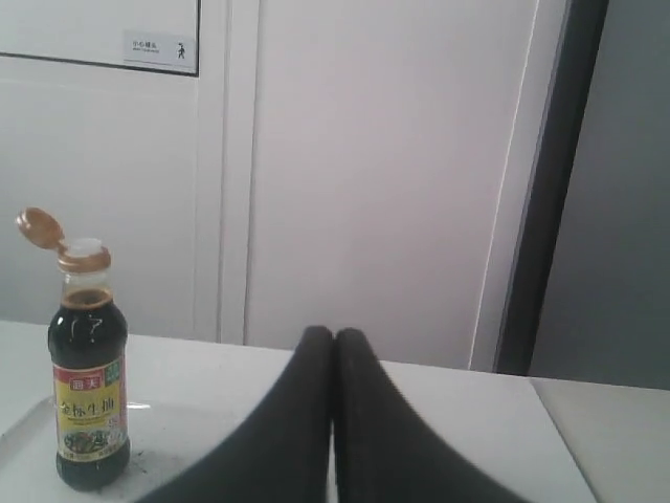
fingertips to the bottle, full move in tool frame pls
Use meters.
left: 0.214 m; down: 0.224 m; forward: 0.288 m

